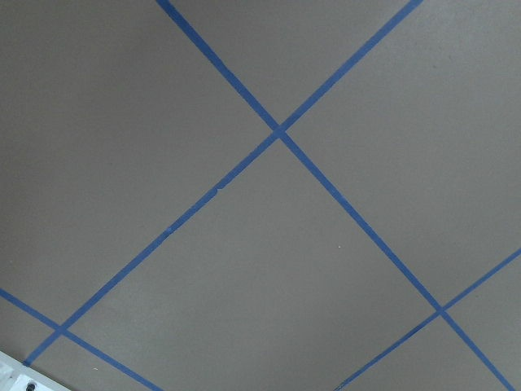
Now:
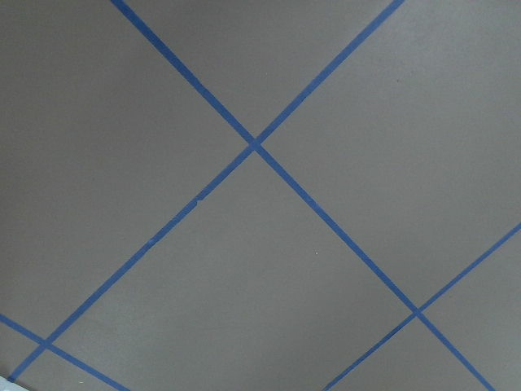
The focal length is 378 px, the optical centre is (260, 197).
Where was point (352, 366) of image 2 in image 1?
[370, 364]
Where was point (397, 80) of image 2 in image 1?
[434, 65]
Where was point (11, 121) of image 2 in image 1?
[28, 102]
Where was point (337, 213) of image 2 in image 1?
[362, 205]
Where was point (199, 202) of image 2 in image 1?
[219, 190]
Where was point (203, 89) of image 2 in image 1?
[228, 71]
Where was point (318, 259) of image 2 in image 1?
[341, 253]
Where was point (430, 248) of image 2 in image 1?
[458, 245]
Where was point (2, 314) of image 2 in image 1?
[18, 299]
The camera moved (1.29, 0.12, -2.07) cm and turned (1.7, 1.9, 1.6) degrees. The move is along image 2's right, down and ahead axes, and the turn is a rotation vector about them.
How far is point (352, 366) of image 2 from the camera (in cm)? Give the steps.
In image 1: (370, 364)
Lens distortion: small
With the camera's turn undone = (370, 364) rotated by (-1.7, -1.9, -1.6) degrees = (363, 373)
Disparity in x = 363 - 352 = 11 px
Pixels from centre = 363 - 260 = 103 px
Depth = (focal length * move right - pixels from centre * move ahead) / disparity = (378 * 1.29 - 103 * (-2.07)) / 11 = (487.62 - (-213.21)) / 11 = 700.83 / 11 = 63.7 cm
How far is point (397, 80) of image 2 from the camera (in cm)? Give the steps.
In image 1: (434, 65)
Lens distortion: small
With the camera's turn undone = (434, 65) rotated by (-1.7, -1.9, -1.6) degrees = (414, 75)
Disparity in x = 414 - 397 = 17 px
Pixels from centre = 414 - 260 = 154 px
Depth = (focal length * move right - pixels from centre * move ahead) / disparity = (378 * 1.29 - 154 * (-2.07)) / 17 = (487.62 - (-318.78)) / 17 = 806.4 / 17 = 47.4 cm
